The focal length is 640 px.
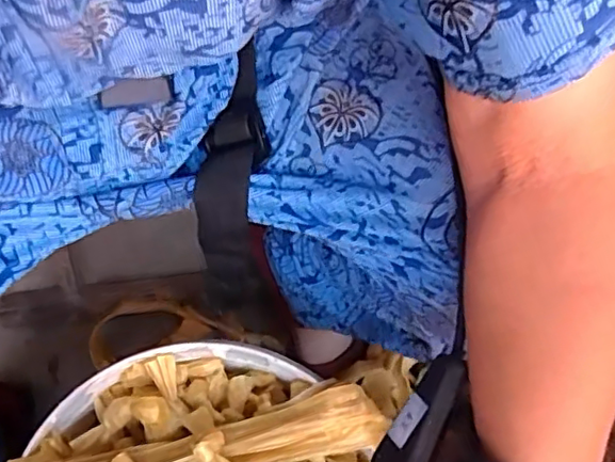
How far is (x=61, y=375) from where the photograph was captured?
66.8cm

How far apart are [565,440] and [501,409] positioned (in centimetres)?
2.4

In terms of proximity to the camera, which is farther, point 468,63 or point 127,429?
point 127,429

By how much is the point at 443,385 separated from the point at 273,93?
0.178m

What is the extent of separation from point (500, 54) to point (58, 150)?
21.1 centimetres

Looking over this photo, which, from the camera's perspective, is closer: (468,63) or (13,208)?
(468,63)

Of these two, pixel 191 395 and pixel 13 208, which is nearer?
pixel 13 208

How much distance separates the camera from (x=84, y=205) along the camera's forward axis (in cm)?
34.0

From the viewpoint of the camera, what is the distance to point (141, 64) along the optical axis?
29.0 centimetres

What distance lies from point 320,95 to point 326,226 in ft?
0.235

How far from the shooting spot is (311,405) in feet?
1.360

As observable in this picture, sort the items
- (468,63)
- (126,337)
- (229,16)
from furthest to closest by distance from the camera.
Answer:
(126,337), (229,16), (468,63)

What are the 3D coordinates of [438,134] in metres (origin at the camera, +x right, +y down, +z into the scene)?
(0.065, -0.047, 0.330)

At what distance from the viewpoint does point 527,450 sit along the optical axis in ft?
0.776

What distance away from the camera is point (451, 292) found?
0.331 meters

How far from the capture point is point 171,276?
0.706 meters

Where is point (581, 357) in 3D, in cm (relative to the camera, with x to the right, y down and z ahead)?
(10.1, 4.8, 24.0)

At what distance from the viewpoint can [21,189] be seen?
0.316 metres

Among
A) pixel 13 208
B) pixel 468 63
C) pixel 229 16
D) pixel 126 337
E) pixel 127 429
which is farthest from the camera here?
pixel 126 337

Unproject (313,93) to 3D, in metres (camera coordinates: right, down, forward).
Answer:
(0.003, -0.074, 0.356)

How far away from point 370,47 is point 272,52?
2.08 inches

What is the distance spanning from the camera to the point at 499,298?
0.847 feet

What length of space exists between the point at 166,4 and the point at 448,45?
0.348 ft
